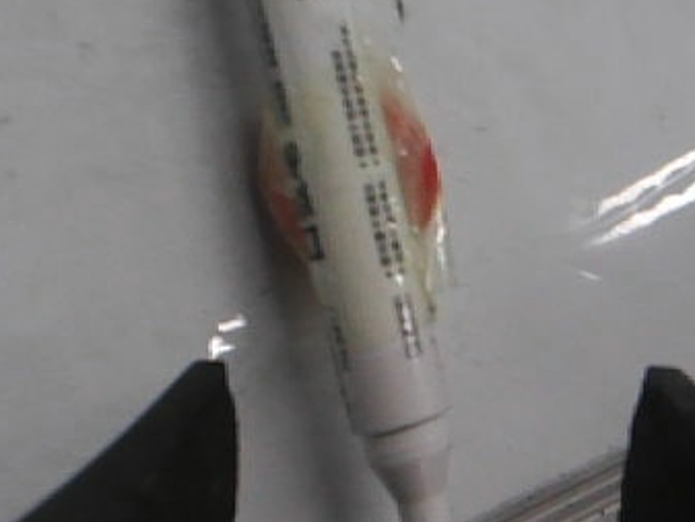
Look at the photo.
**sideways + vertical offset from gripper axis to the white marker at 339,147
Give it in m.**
left: 0.014 metres, up: 0.019 metres

